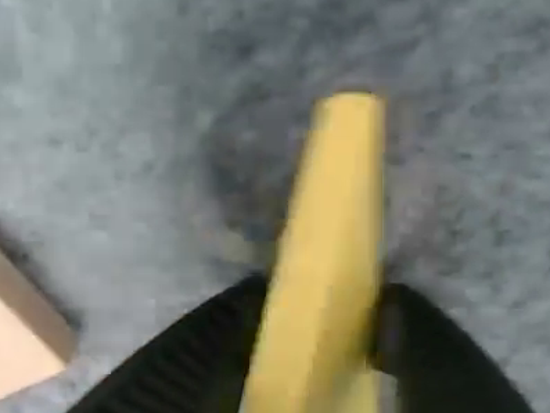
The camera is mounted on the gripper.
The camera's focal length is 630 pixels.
Query: What's the camera's distance to point [157, 179]?
Result: 10.9 cm
Query: Depth to point [47, 81], please.
Result: 10.2 cm
Query: How much distance separates the camera from point [398, 54]?
Result: 9.3 cm
Query: How far from the camera would you say point [17, 151] is?
Result: 10.9 cm
Query: How far is it from point [516, 140] over to point [485, 60]?
Result: 1.4 cm
